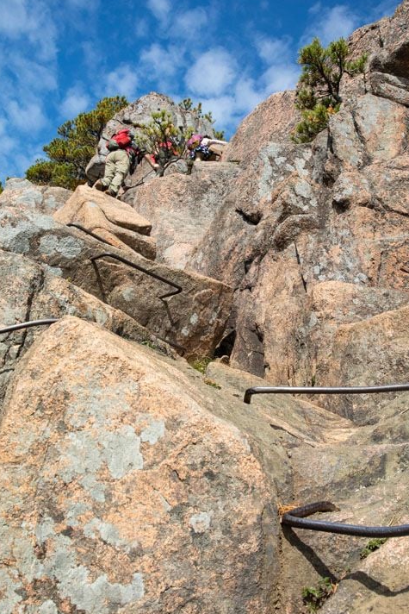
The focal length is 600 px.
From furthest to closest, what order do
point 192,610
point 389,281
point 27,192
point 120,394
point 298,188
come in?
point 27,192
point 298,188
point 389,281
point 120,394
point 192,610

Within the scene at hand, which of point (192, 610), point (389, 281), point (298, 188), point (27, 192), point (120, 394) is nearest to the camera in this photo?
point (192, 610)

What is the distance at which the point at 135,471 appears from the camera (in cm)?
453

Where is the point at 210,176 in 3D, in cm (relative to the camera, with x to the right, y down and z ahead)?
(21, -434, 2046)

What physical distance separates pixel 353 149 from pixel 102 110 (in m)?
29.5

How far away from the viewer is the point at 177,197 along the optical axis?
19597 millimetres

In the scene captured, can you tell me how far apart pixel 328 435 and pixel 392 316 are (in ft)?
7.07

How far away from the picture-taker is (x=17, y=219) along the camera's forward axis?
8.90 metres

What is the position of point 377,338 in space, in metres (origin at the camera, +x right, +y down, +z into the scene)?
(2.32, 0.42, 8.01)

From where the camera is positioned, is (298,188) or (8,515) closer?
(8,515)

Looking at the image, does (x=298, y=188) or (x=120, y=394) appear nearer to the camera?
(x=120, y=394)

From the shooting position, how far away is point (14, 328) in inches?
217

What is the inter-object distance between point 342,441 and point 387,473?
4.38 feet

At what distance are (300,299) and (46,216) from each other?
4.30m

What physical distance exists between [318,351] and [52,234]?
13.9ft

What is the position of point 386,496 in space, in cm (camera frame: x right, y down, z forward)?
(142, 147, 459)

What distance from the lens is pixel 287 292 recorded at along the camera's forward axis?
10.5m

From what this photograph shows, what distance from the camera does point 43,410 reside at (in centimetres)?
482

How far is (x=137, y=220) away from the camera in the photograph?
13.3m

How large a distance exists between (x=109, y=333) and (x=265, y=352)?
16.7 feet

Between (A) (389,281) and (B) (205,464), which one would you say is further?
(A) (389,281)

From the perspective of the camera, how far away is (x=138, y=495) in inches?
174

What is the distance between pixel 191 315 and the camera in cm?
951
